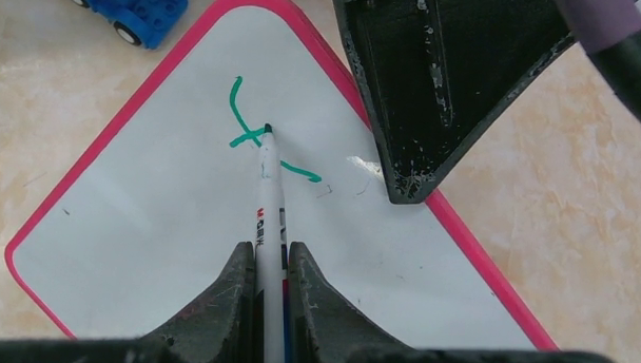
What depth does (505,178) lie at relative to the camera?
0.479 meters

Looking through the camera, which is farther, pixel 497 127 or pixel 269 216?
pixel 497 127

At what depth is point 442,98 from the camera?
143 millimetres

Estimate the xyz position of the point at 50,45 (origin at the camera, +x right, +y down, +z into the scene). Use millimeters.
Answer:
(-213, -107, 344)

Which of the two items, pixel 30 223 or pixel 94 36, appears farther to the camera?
pixel 94 36

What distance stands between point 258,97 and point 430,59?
0.071m

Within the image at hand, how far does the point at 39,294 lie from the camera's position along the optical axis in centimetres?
29.8

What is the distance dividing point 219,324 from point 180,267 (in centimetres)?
17.2

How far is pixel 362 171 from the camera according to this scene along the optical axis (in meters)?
0.178

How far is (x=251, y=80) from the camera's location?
17.7cm

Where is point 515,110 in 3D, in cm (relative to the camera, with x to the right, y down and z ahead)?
(20.2, -7.4, 49.1)

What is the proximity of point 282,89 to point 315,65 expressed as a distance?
0.054ft

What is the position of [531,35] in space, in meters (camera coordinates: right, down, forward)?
(0.057, -0.039, 0.127)

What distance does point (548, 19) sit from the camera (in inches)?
4.89

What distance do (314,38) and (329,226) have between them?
0.253 ft

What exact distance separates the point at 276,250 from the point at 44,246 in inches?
8.60

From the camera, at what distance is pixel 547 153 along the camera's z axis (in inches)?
19.68

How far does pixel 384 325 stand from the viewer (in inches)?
8.29

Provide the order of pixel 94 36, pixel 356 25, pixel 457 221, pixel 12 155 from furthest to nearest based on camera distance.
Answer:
1. pixel 94 36
2. pixel 12 155
3. pixel 457 221
4. pixel 356 25

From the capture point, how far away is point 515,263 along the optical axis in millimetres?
474

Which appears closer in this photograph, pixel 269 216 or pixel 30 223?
pixel 269 216

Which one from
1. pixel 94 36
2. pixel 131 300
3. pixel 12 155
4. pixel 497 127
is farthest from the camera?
pixel 497 127

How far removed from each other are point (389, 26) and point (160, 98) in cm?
10.9
